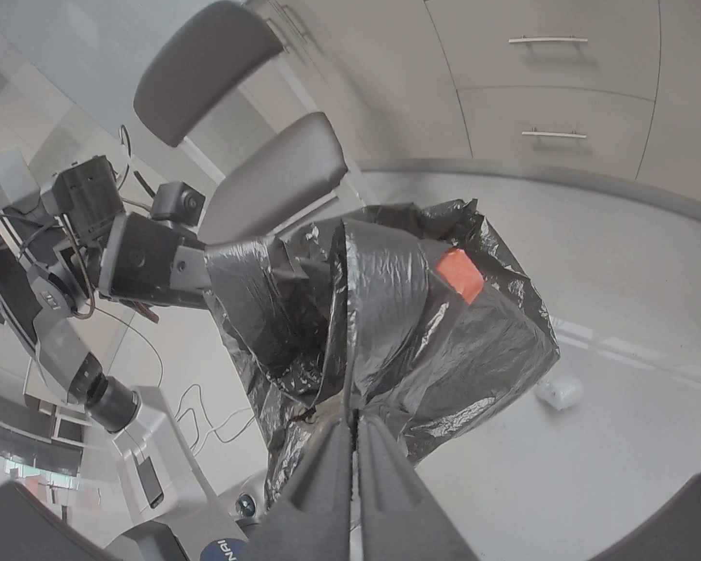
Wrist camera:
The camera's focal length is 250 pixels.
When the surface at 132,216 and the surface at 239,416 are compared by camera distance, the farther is the surface at 239,416.
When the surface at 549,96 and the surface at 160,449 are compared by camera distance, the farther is the surface at 549,96.
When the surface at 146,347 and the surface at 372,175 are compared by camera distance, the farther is the surface at 146,347.
